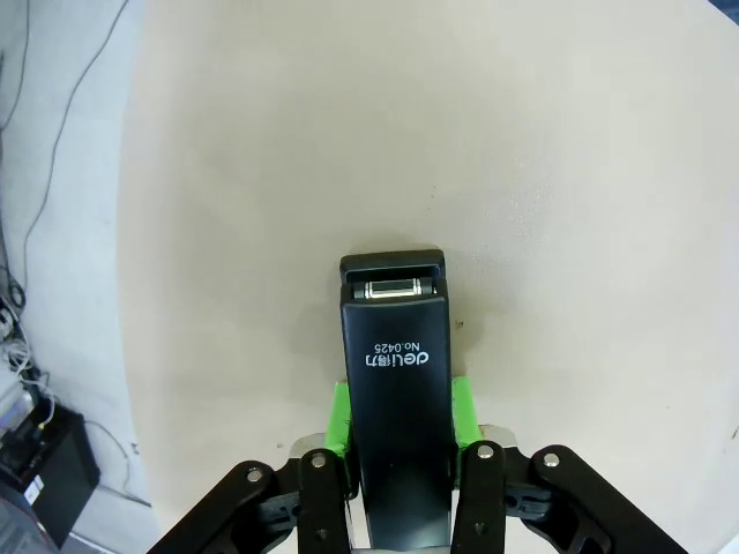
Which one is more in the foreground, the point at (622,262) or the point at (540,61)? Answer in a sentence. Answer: Looking at the point at (622,262) and the point at (540,61), the camera sits closer to the point at (540,61).
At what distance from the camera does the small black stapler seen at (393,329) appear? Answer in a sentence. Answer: The distance from the camera to the small black stapler seen at (393,329) is 10.4 centimeters.
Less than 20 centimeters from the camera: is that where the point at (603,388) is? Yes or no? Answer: Yes.
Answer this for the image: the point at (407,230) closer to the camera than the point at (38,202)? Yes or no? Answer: Yes.
